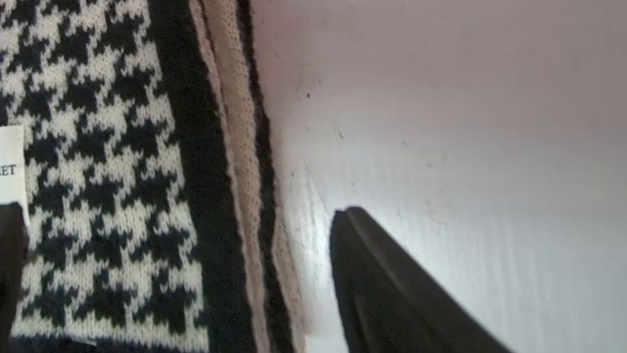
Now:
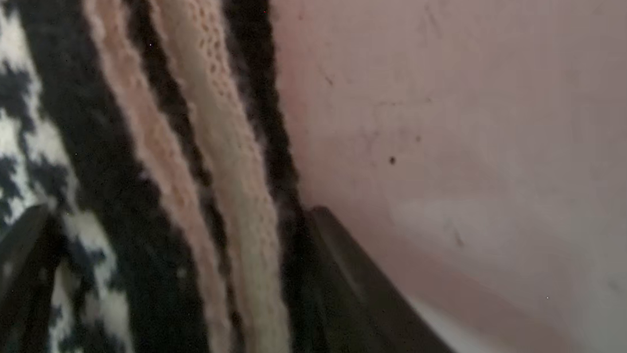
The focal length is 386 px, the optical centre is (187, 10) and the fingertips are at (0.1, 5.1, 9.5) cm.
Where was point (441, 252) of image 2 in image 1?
[331, 143]
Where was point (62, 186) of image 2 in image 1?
[144, 84]
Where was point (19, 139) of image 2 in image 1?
[118, 62]
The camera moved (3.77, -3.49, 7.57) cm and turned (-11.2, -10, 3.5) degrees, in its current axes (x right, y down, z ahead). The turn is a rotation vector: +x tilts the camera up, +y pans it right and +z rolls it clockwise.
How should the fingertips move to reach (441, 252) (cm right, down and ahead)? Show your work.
In image 1: (331, 143)
Lens distortion: small
With the camera's turn undone = (331, 143) rotated by (11.2, 10, -3.5) degrees = (411, 59)
Shift in y = 59 - 252 = -193 px
Pixels from centre = 59 - 10 = 49 px
Depth = (focal length * move down - pixels from centre * move ahead) / shift = (386 * (-3.49) - 49 * 7.57) / (-193) = (-1347.14 - 370.93) / (-193) = -1718.07 / (-193) = 8.9 cm
Right of the camera: about 5.9 cm
Down from the camera: about 5.2 cm
From the fingertips = (right, down, depth) - fingertips = (5.9, 5.2, 8.9) - (0.1, 5.1, 9.5) = (5.8, 0.1, -0.6) cm
Would the fingertips close on that exact spot? no
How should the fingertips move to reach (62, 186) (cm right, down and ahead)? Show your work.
In image 1: (144, 84)
Lens distortion: small
With the camera's turn undone = (144, 84) rotated by (11.2, 10, -3.5) degrees = (214, 8)
Shift in y = 8 - 186 = -178 px
Pixels from centre = 8 - 10 = -2 px
Depth = (focal length * move down - pixels from centre * move ahead) / shift = (386 * (-3.49) - (-2) * 7.57) / (-178) = (-1347.14 - (-15.14)) / (-178) = -1332 / (-178) = 7.5 cm
Right of the camera: about -2.4 cm
Down from the camera: about 3.2 cm
From the fingertips = (right, down, depth) - fingertips = (-2.4, 3.2, 7.5) - (0.1, 5.1, 9.5) = (-2.5, -1.9, -2.0) cm
Would the fingertips close on that exact spot? no
